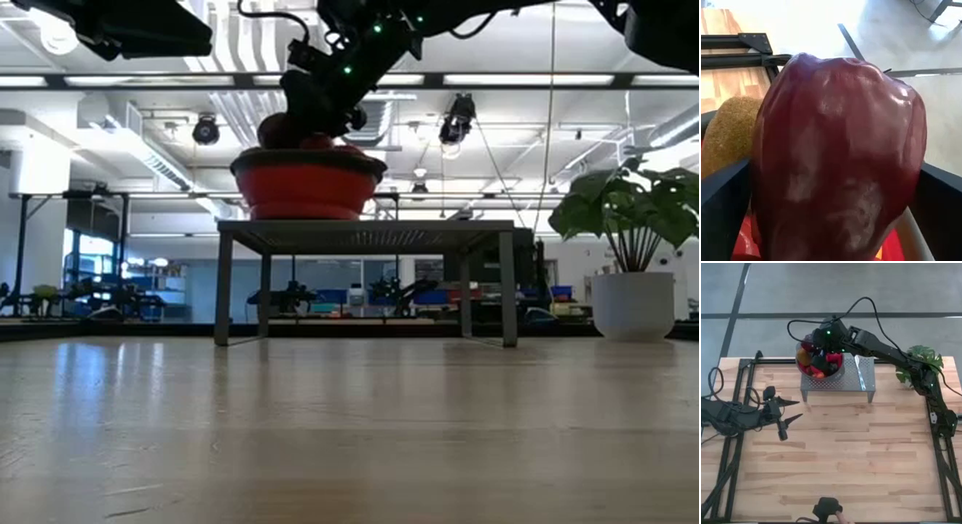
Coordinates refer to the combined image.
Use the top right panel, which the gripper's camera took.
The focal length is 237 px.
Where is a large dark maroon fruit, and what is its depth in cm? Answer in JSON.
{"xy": [840, 145], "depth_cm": 7.7}
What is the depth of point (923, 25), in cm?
276.1
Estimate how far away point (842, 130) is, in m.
0.076
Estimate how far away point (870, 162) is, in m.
0.078
